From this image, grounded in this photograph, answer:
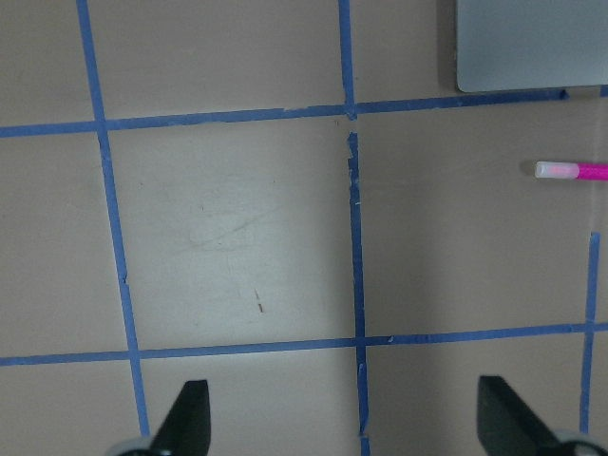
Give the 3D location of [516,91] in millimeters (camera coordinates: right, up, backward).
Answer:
(199, 131, -417)

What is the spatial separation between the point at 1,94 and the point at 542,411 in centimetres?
64.6

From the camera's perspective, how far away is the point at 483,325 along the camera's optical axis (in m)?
0.463

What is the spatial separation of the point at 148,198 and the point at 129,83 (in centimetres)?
11.0

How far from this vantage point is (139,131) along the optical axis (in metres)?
0.426

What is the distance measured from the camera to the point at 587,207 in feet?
1.436

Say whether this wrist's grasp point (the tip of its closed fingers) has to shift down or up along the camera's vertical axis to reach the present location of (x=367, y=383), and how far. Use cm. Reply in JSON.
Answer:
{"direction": "down", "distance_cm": 10.9}

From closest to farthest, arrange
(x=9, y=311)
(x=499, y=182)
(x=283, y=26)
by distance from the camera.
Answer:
1. (x=283, y=26)
2. (x=499, y=182)
3. (x=9, y=311)

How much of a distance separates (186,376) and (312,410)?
14.2 centimetres

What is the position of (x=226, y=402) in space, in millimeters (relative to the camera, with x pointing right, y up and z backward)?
(-88, -189, -483)

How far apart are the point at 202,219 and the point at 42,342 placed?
0.729 feet

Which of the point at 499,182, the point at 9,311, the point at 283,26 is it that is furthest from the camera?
the point at 9,311

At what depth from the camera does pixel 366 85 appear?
41.7 cm

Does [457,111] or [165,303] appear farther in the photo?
[165,303]

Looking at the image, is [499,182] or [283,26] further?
[499,182]

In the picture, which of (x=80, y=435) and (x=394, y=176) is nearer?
(x=394, y=176)

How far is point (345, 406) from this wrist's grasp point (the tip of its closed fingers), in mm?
351

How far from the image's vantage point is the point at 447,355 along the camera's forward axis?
0.470m

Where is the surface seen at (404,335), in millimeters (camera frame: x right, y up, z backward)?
(103, -112, -466)

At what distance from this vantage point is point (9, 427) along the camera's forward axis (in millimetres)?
490

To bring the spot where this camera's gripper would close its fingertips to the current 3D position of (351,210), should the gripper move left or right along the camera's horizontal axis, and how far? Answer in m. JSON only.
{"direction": "right", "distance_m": 0.032}

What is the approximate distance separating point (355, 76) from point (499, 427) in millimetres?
351

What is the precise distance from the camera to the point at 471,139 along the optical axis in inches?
16.75

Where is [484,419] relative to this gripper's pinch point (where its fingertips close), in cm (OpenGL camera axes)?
(4.4, -0.3, 2.0)

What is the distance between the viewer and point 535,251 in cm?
44.7

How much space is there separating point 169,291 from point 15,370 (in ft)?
0.642

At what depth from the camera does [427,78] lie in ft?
1.361
